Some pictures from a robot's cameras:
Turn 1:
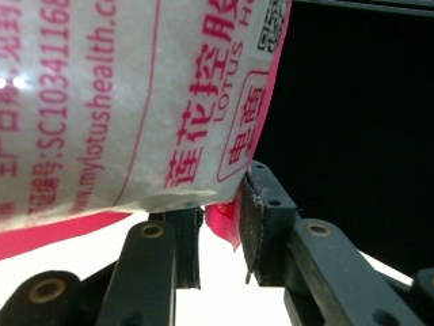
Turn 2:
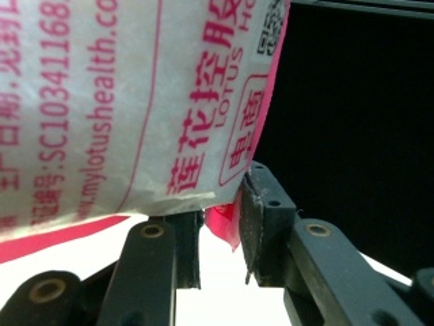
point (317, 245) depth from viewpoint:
2.7 inches
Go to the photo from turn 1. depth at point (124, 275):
2.1 inches
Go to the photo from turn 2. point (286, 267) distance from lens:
3.1 inches
